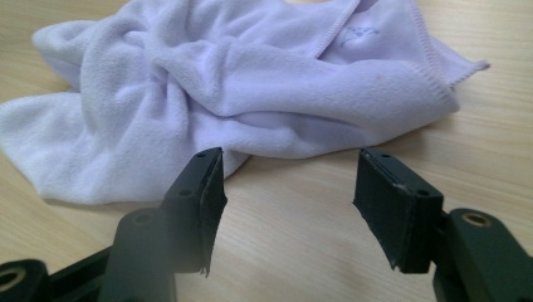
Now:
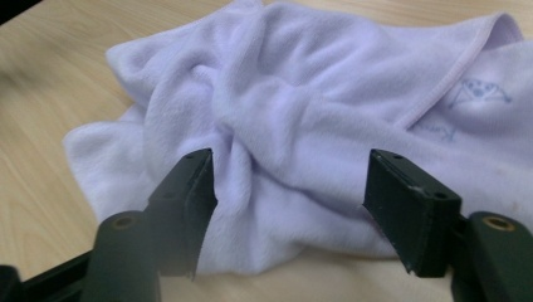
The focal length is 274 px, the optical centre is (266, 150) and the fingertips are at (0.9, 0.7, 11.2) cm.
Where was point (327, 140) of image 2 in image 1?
[248, 73]
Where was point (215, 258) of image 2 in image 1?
[161, 180]
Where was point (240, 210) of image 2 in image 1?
[179, 134]
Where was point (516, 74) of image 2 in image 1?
[380, 17]
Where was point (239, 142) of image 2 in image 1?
[173, 82]
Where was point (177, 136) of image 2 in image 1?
[115, 84]
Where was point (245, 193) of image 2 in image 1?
[183, 121]
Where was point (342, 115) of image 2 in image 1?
[257, 49]
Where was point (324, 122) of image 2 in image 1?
[244, 58]
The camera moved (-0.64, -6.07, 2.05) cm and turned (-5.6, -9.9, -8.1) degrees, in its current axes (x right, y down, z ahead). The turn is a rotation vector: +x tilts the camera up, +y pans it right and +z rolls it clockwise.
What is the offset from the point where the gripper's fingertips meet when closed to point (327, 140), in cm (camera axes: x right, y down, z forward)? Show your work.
In image 1: (248, 73)
Lens distortion: small
With the camera's turn undone = (248, 73) rotated by (5.6, 9.9, 8.1) degrees = (309, 44)
Disparity in y = 44 - 140 = -96 px
Pixels from centre = 44 - 150 = -106 px
Depth = (focal length · move down - pixels from centre · move ahead) / disparity = (274 · (-6.07) - (-106) · 2.05) / (-96) = (-1663.18 - (-217.3)) / (-96) = -1445.88 / (-96) = 15.1 cm
Right of the camera = (x - centre x) · depth / focal length = (327 - 266) · 15.1 / 274 = 3.4 cm
Down from the camera = (y - centre y) · depth / focal length = (140 - 150) · 15.1 / 274 = -0.6 cm
Offset = (right, down, depth) - fingertips = (3.4, -0.6, 15.1) - (0.9, 0.7, 11.2) = (2.5, -1.3, 3.9) cm
Between the fingers? no
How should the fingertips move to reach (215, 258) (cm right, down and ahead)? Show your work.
In image 1: (161, 180)
Lens distortion: small
With the camera's turn undone = (161, 180) rotated by (5.6, 9.9, 8.1) degrees = (211, 141)
Disparity in y = 141 - 258 = -117 px
Pixels from centre = 141 - 150 = -9 px
Depth = (focal length · move down - pixels from centre · move ahead) / disparity = (274 · (-6.07) - (-9) · 2.05) / (-117) = (-1663.18 - (-18.45)) / (-117) = -1644.73 / (-117) = 14.1 cm
Right of the camera = (x - centre x) · depth / focal length = (215 - 266) · 14.1 / 274 = -2.6 cm
Down from the camera = (y - centre y) · depth / focal length = (258 - 150) · 14.1 / 274 = 5.6 cm
Offset = (right, down, depth) - fingertips = (-2.6, 5.6, 14.1) - (0.9, 0.7, 11.2) = (-3.5, 4.9, 2.9) cm
Between the fingers? no
